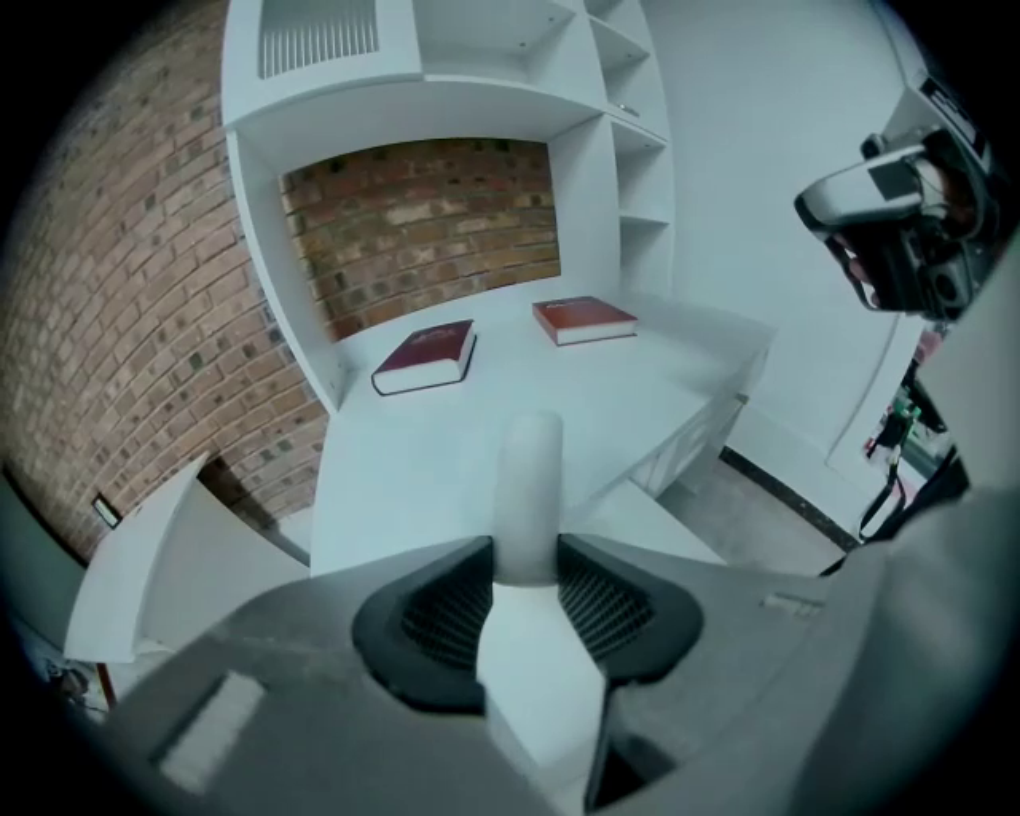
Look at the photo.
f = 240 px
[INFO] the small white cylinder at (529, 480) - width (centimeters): 3.3
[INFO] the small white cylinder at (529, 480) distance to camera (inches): 4.5
